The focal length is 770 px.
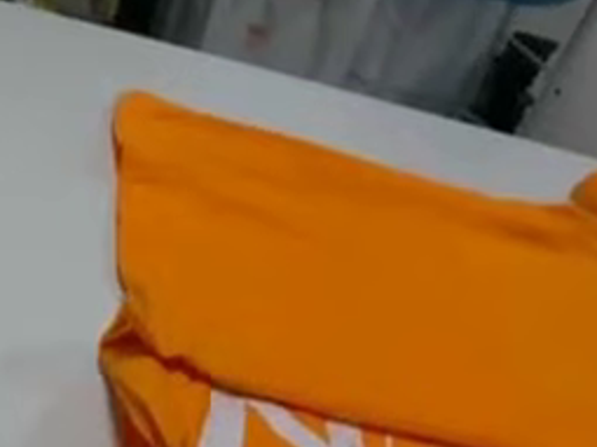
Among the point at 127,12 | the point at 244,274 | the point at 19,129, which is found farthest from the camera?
the point at 127,12

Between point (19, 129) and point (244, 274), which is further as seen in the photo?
point (19, 129)

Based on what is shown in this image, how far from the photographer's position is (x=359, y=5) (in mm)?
1512

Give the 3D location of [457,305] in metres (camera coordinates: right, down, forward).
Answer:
(0.075, 0.041, 0.394)

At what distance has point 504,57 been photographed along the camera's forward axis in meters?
1.944

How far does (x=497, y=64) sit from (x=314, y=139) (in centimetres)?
154.5

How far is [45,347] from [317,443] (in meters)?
0.102

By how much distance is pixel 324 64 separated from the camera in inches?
61.46

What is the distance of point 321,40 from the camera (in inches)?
60.57

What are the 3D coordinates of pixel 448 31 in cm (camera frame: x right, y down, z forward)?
(33.9, -45.0, 197.3)

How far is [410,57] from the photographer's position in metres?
1.987

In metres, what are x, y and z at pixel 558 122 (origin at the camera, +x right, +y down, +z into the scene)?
(0.649, -0.252, 2.177)

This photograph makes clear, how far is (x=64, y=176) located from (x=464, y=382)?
0.206 meters

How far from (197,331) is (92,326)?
0.136 ft

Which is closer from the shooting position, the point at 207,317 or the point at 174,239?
the point at 207,317

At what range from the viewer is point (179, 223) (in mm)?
363

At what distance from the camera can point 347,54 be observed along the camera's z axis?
1562mm

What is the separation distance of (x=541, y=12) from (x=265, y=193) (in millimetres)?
1716

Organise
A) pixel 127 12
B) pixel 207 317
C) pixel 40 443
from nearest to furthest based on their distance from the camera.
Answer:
pixel 40 443 < pixel 207 317 < pixel 127 12

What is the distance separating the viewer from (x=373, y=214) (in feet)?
1.476

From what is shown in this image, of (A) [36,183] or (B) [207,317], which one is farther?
(A) [36,183]

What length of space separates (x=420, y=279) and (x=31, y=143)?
209 mm

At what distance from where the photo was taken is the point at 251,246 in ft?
1.212
